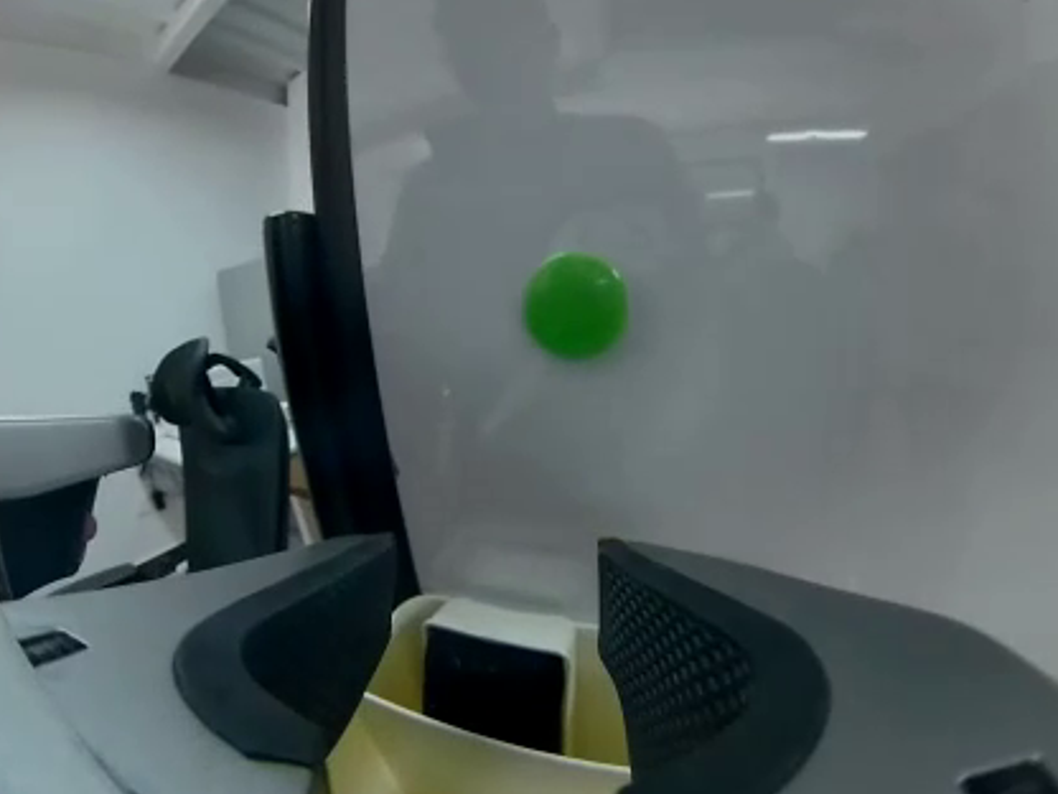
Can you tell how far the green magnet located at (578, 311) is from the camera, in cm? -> Somewhere near 10.1 centimetres.
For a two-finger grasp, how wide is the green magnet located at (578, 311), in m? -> About 0.029 metres across.
